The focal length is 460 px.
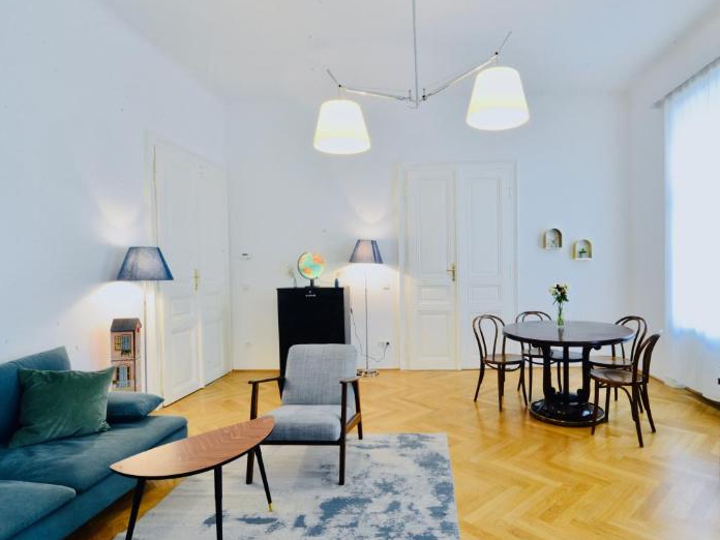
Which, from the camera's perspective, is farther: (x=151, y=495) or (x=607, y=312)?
(x=607, y=312)

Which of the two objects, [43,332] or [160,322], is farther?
[160,322]

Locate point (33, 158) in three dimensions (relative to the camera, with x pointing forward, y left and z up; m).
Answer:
(3.43, 2.13, 0.73)

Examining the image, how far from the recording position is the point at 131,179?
14.6ft

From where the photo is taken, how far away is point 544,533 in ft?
7.06

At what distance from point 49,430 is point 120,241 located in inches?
76.5

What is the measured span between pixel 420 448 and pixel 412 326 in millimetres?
2682

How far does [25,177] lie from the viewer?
11.0ft

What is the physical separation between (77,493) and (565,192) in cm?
544

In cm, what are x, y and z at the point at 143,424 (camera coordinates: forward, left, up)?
(298, 129, -94)

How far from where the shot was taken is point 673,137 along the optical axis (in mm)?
4276

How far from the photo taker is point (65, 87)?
3713mm

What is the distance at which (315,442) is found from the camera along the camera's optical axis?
278 centimetres

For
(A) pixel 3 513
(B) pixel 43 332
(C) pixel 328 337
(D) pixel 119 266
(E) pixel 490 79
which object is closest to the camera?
(A) pixel 3 513

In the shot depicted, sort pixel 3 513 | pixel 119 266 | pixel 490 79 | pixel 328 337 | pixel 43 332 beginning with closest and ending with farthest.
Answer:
pixel 3 513 < pixel 490 79 < pixel 43 332 < pixel 119 266 < pixel 328 337

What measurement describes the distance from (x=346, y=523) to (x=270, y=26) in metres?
3.96

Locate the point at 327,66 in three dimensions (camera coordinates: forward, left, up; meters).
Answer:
(5.03, 0.30, 2.13)

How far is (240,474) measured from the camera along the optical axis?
3.10 metres

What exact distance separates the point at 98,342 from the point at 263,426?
206 cm

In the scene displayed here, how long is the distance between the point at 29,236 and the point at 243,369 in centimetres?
330

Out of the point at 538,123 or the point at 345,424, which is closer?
the point at 345,424

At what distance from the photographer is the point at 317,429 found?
2777mm

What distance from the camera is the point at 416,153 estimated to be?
19.3 ft
